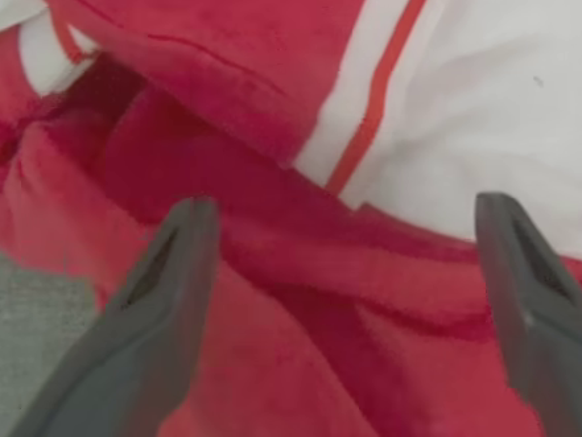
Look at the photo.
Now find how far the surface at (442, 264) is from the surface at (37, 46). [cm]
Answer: 10.2 centimetres
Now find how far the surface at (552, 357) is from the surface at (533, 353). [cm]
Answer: 0.4 centimetres
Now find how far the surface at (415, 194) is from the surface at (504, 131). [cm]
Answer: 2.5 centimetres
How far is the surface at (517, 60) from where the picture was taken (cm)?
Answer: 14.3 centimetres
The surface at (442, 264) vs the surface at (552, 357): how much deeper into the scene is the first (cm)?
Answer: 7.1 centimetres
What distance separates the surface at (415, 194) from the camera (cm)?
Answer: 15.0 centimetres
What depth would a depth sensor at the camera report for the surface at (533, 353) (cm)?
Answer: 7.8 centimetres
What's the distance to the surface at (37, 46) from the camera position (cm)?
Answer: 14.5 centimetres
